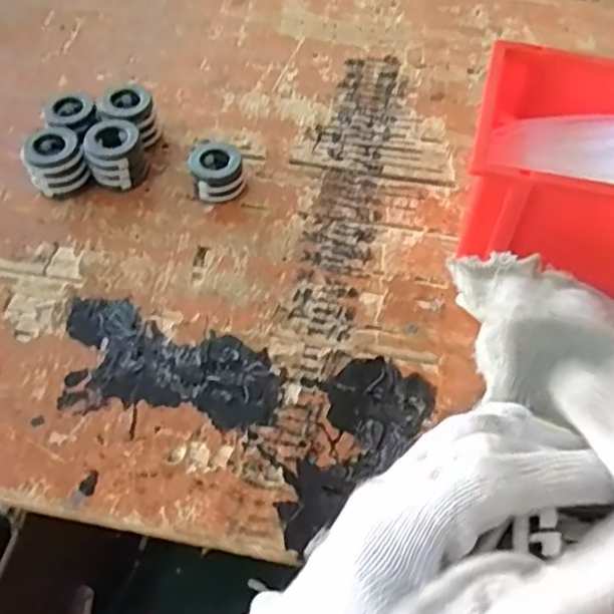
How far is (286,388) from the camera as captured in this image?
45.4 centimetres

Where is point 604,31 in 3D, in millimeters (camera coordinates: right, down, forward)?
(339, -314, 721)

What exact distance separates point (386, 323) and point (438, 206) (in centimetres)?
13.7

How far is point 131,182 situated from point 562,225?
359mm

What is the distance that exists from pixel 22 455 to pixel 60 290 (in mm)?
137

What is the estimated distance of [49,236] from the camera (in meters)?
0.539

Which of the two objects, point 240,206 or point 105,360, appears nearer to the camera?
point 105,360

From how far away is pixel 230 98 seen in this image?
2.106 ft

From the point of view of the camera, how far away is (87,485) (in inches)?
16.56

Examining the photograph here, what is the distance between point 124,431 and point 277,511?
120mm

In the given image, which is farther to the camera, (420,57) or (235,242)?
(420,57)

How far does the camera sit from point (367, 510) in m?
0.264

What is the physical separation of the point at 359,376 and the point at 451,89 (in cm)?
35.4

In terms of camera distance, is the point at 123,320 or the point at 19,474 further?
the point at 123,320

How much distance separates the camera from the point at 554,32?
717 mm

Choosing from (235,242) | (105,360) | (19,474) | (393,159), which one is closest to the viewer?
(19,474)

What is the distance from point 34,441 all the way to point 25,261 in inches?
6.44

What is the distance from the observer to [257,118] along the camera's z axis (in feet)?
2.056

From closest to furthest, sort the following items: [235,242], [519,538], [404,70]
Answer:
[519,538] → [235,242] → [404,70]

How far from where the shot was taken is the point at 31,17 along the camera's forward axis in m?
0.699

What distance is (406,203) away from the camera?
56.1cm

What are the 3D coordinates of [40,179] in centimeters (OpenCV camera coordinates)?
(-22.7, -10.9, 53.9)

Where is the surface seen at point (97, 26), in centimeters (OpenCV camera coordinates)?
(-23.7, -31.7, 71.4)
